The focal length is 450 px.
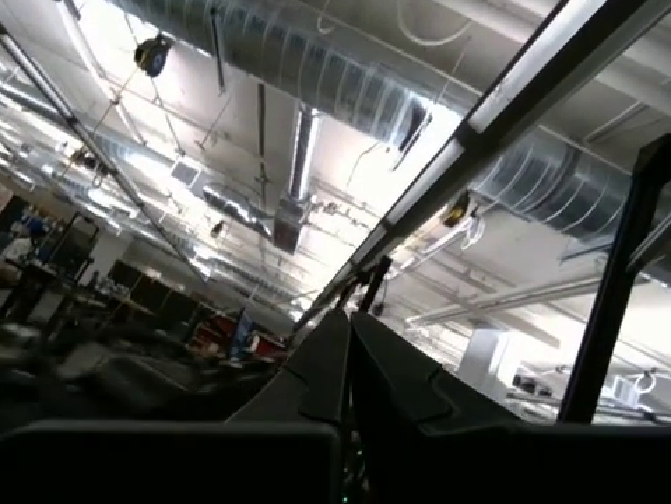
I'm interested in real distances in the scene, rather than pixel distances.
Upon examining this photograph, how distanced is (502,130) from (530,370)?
3947mm

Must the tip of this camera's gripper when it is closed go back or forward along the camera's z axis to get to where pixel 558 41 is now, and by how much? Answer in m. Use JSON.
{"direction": "forward", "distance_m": 1.122}

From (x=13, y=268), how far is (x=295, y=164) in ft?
12.222

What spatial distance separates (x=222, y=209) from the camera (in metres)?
5.133

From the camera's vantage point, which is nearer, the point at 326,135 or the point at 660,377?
the point at 326,135

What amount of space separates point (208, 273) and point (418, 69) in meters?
3.792

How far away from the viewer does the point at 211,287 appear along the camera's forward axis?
17.191 ft

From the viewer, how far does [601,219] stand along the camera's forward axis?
2427mm

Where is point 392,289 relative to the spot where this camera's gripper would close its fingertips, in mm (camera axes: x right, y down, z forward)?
(638, 407, 5130)

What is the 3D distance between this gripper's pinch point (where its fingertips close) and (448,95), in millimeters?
2272

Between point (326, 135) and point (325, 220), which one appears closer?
point (326, 135)

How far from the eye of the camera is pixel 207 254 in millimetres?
5308

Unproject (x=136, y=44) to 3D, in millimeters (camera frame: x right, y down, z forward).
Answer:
(-1501, -1563, 3322)

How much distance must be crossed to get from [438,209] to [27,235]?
16.073ft

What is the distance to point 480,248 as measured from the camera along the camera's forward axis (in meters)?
4.040

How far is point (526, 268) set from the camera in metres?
3.921

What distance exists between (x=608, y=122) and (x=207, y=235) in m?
4.202

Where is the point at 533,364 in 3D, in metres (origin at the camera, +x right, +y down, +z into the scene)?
(2.092, 1.196, 4.883)

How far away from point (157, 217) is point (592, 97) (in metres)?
4.588

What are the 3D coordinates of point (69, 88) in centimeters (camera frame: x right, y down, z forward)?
(-263.2, -160.9, 431.7)

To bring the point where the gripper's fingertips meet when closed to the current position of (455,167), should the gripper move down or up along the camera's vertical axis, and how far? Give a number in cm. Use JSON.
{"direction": "up", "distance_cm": 38.1}

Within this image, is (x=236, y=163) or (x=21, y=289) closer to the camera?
(x=236, y=163)

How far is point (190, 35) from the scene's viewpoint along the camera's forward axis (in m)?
2.444

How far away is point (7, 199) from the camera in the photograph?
199.06 inches

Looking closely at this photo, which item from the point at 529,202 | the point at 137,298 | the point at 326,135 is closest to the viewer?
the point at 529,202

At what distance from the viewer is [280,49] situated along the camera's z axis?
7.466 feet

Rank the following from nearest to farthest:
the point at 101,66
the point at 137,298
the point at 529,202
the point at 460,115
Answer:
the point at 460,115 → the point at 529,202 → the point at 101,66 → the point at 137,298
